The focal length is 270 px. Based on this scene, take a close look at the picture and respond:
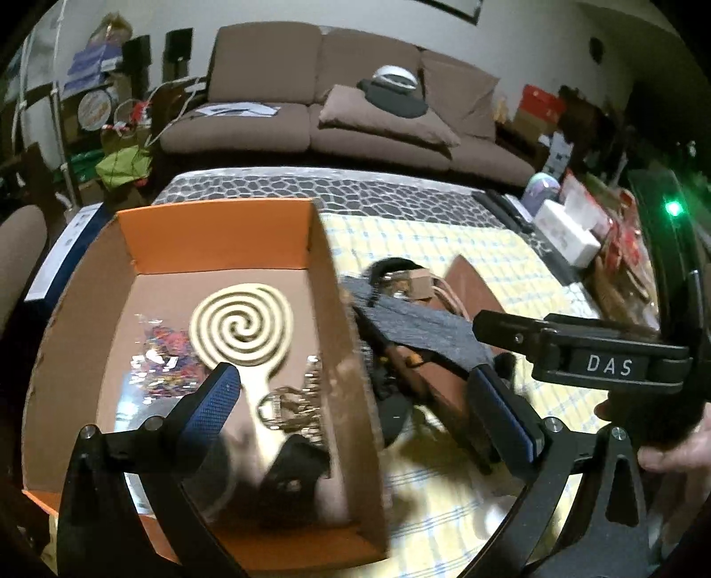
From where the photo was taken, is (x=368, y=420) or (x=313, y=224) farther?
(x=313, y=224)

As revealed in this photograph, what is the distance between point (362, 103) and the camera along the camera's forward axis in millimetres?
864

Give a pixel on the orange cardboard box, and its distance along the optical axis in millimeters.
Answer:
(213, 240), 272 millimeters

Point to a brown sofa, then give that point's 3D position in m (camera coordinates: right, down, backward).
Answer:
[338,102], at (-0.058, -0.684, -0.855)

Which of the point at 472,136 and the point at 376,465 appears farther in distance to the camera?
the point at 472,136

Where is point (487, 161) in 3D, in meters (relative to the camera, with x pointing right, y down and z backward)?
(0.644, -0.609, -1.118)

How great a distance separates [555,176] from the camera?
1.585 m

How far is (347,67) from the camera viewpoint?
114.5cm

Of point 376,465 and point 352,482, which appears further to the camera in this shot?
point 352,482

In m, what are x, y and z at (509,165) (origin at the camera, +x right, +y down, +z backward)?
(0.808, -0.636, -1.163)

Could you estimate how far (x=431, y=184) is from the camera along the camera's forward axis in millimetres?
626

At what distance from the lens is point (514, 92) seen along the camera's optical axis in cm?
153.1

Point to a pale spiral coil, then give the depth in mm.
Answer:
[242,327], 218 mm

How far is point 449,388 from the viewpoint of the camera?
0.217m

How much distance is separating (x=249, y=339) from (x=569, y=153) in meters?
2.421

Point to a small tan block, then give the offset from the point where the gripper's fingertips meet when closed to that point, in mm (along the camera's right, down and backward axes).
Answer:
(420, 282), offset (64, -39, -129)

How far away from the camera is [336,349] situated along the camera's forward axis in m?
0.204

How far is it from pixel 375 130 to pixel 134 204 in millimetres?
1124

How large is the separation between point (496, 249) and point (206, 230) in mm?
474

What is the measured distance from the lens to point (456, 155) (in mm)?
1059

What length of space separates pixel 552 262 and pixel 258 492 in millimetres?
638
